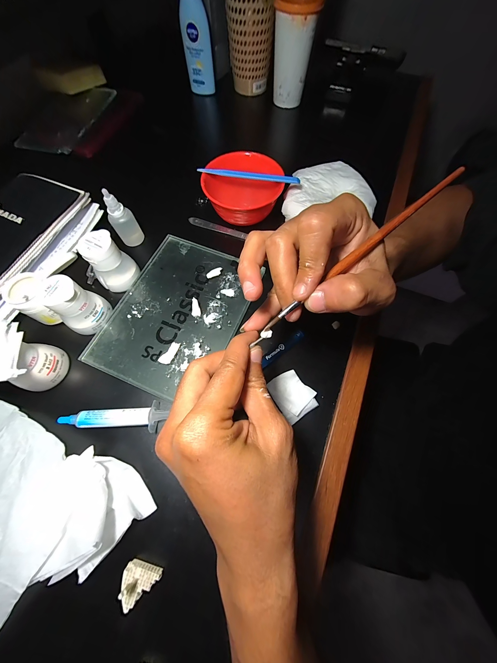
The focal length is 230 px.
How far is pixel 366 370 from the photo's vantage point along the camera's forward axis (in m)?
0.260

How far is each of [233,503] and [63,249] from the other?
0.374m

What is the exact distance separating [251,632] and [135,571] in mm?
132

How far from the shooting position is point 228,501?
4.54 inches

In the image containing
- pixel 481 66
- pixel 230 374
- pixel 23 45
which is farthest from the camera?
pixel 481 66

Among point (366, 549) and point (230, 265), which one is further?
point (366, 549)

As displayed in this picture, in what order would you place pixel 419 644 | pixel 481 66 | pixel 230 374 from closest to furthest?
pixel 230 374
pixel 481 66
pixel 419 644

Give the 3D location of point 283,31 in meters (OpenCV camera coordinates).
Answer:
(0.057, -0.483, 0.371)

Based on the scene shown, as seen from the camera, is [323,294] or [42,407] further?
[42,407]

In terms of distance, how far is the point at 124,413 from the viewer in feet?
0.764

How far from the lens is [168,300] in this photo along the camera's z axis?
0.288m

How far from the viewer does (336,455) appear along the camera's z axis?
0.227m

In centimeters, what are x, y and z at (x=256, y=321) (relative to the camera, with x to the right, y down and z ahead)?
(0.6, -0.8, 18.0)

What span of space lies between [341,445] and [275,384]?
0.288 feet

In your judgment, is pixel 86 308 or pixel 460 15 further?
pixel 460 15

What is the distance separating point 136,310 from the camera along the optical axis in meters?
0.282

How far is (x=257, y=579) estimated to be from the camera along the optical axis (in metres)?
0.117

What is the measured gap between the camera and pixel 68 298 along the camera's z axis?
23.1 cm

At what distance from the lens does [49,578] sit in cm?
18.9

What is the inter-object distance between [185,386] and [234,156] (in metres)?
0.334

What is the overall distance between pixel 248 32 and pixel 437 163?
2.816ft

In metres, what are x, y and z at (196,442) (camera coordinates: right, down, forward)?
(-0.026, 0.056, 0.116)

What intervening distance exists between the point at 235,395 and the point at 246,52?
620mm
